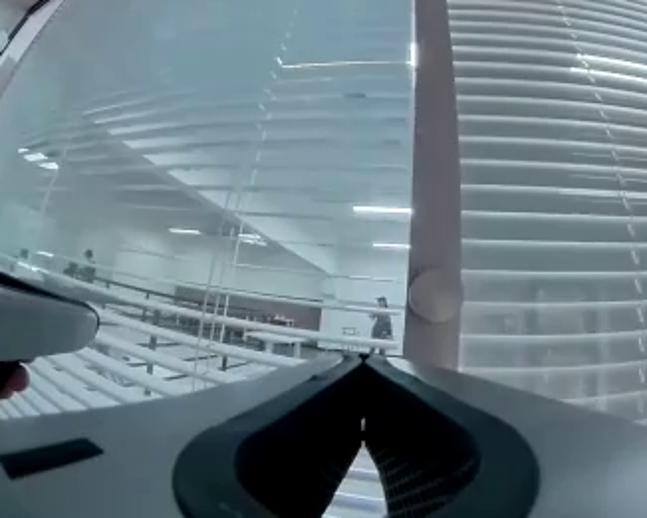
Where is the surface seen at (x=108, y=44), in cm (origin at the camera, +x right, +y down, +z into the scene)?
(-40.6, -36.4, 40.2)

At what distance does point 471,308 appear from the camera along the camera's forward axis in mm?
181

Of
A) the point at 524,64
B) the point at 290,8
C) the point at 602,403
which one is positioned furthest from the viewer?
the point at 290,8

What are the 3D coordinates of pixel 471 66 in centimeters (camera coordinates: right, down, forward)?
(13.0, -16.8, 21.1)

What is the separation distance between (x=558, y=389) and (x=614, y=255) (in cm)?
10.4

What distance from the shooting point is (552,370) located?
0.162 meters

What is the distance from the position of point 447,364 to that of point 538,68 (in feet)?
0.867

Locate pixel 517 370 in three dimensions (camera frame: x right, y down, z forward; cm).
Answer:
(12.1, 7.6, 16.9)

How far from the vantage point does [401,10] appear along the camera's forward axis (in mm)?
249

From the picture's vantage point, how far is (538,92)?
0.633ft

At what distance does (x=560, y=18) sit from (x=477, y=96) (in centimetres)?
17.0

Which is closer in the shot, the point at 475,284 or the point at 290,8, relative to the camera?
the point at 475,284

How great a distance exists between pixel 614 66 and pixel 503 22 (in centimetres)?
12.5

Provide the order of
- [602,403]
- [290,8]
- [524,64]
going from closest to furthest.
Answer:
[602,403]
[524,64]
[290,8]

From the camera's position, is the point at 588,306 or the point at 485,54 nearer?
the point at 588,306

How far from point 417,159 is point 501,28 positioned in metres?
0.191

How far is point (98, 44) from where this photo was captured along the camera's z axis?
0.416 m

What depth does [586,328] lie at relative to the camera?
0.523 ft

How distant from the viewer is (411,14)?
229 millimetres

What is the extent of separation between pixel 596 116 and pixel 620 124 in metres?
0.025

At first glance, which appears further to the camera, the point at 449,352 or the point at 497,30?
the point at 497,30

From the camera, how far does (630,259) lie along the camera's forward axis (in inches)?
6.11

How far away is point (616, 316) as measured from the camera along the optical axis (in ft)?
0.502
